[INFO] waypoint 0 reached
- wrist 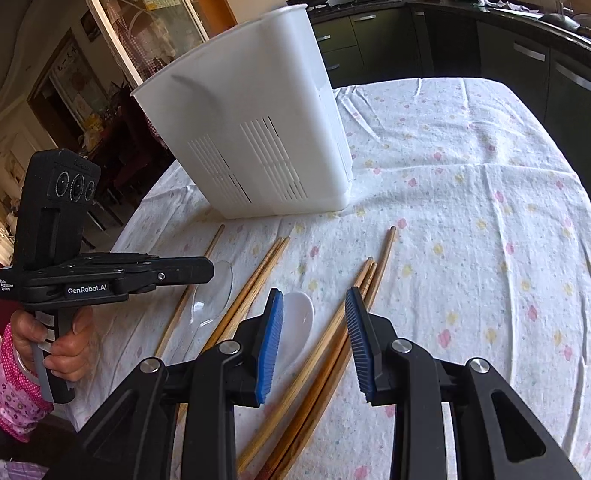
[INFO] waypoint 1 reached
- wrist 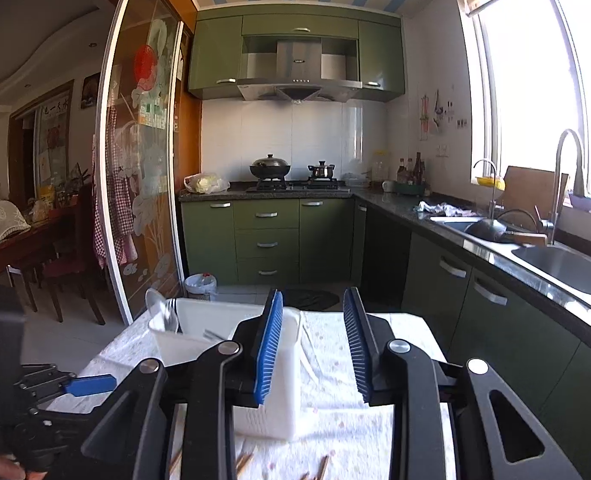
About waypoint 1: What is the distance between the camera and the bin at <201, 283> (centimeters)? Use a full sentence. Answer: In camera coordinates, the bin at <201, 283> has a depth of 183.8 cm.
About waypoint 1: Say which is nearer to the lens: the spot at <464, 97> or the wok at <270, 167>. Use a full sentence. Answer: In the depth comparison of the spot at <464, 97> and the wok at <270, 167>, the closer one is the spot at <464, 97>.
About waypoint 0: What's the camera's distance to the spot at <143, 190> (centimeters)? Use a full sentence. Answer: The range from the camera to the spot at <143, 190> is 235.3 cm.
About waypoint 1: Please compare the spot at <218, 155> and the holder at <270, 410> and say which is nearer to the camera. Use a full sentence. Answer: Between the spot at <218, 155> and the holder at <270, 410>, the one closer to the camera is the holder at <270, 410>.
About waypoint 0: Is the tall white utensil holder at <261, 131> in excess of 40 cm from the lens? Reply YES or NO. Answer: NO
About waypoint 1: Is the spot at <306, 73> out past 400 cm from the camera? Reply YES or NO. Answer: NO
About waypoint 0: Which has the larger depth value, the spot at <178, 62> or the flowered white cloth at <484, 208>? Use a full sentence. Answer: From the camera's viewpoint, the farther of the spot at <178, 62> and the flowered white cloth at <484, 208> is the flowered white cloth at <484, 208>.
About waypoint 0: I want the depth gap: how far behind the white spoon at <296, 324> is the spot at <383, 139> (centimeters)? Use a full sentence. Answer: Taking the white spoon at <296, 324> as the reference, the spot at <383, 139> is farther away by 9.2 cm.
